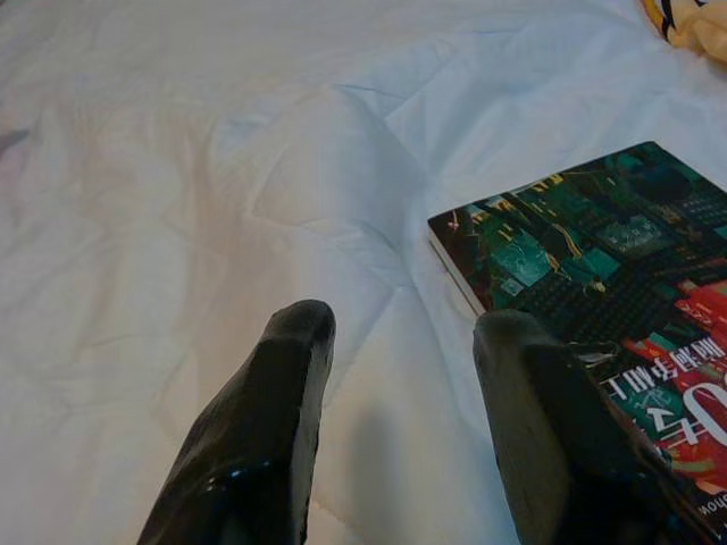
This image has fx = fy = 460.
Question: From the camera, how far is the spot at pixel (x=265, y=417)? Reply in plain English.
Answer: It's about 6.3 cm away.

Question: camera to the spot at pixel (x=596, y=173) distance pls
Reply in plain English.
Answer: About 25.2 cm.

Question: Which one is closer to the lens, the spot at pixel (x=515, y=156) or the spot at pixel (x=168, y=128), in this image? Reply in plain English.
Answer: Closer: the spot at pixel (x=515, y=156)

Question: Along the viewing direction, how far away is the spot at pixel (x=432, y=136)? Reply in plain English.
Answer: It's roughly 29.7 cm from the lens.

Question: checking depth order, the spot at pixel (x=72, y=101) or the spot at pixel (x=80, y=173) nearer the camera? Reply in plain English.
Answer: The spot at pixel (x=80, y=173) sits closer.

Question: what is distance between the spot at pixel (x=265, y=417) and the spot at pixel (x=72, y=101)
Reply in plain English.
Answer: Straight line: 47.0 cm.

